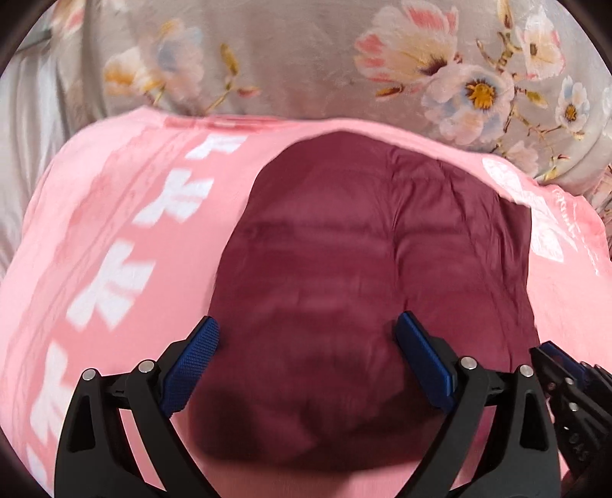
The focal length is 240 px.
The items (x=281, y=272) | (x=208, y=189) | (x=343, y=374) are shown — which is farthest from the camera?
(x=208, y=189)

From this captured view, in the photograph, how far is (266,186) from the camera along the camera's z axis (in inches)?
7.15

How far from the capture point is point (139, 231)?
0.233 meters

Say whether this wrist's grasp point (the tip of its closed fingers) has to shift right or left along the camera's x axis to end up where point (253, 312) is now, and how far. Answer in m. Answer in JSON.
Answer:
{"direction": "left", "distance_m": 0.026}

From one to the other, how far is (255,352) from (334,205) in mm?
99

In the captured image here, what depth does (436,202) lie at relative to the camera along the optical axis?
0.152m

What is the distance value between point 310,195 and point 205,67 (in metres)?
0.381

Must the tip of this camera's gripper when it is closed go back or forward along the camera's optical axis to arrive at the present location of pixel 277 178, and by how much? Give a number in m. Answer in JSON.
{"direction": "forward", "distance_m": 0.051}

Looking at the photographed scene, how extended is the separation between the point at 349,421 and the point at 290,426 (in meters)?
0.025

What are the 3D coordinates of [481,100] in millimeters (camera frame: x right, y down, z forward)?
(338, -283, 287)

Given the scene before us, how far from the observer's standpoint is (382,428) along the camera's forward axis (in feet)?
0.244

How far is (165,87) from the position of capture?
336 mm

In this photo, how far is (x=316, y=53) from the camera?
0.281 metres

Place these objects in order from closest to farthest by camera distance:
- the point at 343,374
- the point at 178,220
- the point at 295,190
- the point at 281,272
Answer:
the point at 343,374, the point at 281,272, the point at 295,190, the point at 178,220

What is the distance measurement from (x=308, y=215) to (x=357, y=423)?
0.388ft

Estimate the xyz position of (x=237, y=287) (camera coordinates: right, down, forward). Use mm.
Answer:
(-38, 22, 127)

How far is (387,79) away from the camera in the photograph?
307 mm

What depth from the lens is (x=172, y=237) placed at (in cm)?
23.2

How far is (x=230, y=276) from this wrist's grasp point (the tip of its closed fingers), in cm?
4.8

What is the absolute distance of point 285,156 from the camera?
20.6 cm

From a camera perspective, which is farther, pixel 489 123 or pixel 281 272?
pixel 489 123

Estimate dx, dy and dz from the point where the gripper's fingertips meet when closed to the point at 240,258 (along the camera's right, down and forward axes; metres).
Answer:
(-0.040, -0.028, 0.011)

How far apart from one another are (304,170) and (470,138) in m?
0.439

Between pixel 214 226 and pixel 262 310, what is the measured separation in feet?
0.537

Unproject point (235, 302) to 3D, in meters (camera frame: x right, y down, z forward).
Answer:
(-0.037, 0.029, 0.120)

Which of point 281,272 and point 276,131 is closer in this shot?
point 281,272
